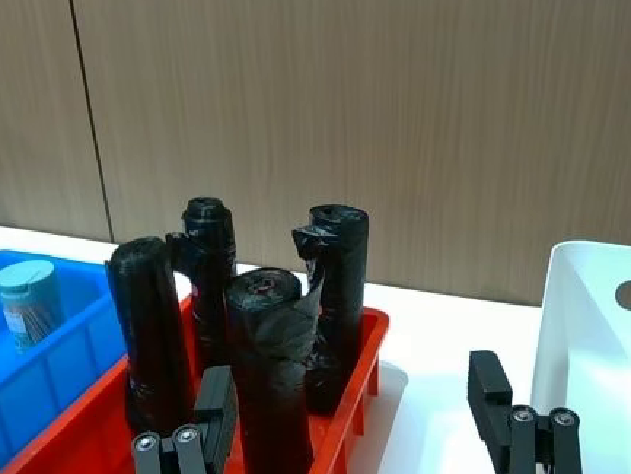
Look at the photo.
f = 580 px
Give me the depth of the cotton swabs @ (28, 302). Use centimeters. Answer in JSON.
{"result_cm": 52}
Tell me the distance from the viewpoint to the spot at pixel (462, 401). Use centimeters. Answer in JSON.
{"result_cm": 48}
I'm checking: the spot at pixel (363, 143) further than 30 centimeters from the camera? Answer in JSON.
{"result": true}
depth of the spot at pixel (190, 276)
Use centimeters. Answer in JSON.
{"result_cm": 47}
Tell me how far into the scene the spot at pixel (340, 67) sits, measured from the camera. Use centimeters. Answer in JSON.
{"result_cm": 58}
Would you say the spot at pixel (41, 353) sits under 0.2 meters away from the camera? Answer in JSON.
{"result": false}
